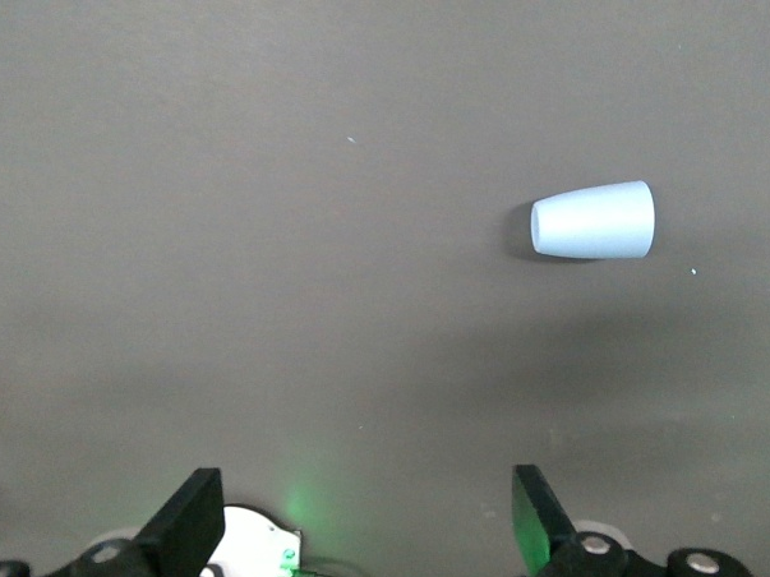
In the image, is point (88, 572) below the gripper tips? Yes.
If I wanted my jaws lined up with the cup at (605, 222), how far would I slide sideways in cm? That's 20.9 centimeters right.
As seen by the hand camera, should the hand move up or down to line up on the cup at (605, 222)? The gripper should go up.
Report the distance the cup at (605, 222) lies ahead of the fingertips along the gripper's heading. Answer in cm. Roughly 32.7 centimeters ahead of the tips.
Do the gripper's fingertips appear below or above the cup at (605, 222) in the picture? The gripper's fingertips appear below the cup at (605, 222) in the picture.
